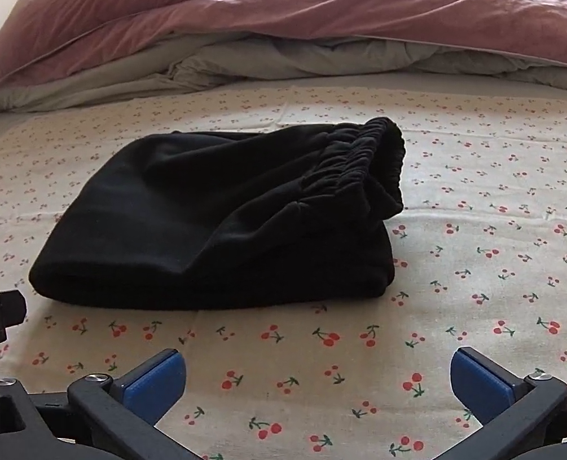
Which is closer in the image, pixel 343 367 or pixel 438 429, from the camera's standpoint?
pixel 438 429

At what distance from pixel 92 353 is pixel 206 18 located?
632mm

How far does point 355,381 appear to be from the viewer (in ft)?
0.749

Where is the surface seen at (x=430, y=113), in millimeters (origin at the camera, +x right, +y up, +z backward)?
(207, 170, -563)

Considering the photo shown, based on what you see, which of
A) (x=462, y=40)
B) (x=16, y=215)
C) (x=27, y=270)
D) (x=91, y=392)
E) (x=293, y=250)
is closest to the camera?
(x=91, y=392)

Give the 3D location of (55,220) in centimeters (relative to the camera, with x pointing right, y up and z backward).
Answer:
(-25.3, 1.4, -41.8)

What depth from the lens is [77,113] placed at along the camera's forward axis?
718mm

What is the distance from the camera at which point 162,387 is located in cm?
10.8

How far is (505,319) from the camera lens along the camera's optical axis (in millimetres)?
246

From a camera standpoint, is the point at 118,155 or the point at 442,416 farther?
the point at 118,155

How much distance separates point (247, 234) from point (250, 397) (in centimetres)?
10.3

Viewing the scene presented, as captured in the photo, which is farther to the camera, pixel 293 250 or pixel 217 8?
pixel 217 8

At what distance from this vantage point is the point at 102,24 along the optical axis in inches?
29.86

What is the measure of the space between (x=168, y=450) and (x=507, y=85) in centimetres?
80.0

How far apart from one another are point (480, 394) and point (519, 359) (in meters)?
0.156

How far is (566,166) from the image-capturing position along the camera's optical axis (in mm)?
411

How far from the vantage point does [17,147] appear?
616mm

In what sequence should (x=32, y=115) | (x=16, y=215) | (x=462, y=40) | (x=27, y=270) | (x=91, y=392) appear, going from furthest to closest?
1. (x=32, y=115)
2. (x=462, y=40)
3. (x=16, y=215)
4. (x=27, y=270)
5. (x=91, y=392)

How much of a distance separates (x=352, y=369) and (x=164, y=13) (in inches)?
29.45

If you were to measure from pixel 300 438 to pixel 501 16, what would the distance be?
2.528 feet

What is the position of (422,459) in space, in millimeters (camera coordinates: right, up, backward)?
(69, -116, -182)

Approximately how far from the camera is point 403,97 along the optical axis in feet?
2.034

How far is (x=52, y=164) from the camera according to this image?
54.3 centimetres
